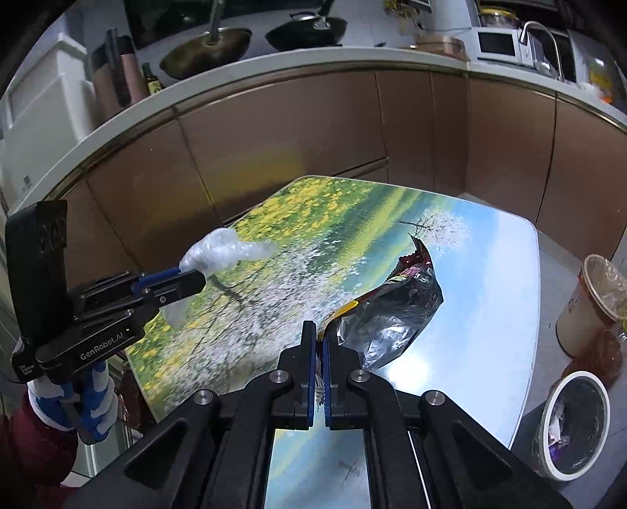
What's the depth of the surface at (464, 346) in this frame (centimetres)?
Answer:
21.2 centimetres.
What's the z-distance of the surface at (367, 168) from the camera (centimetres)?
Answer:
71.4 centimetres.
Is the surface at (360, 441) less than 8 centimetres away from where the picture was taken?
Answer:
Nope.
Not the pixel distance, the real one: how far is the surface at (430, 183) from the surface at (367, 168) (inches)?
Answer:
14.8 inches.
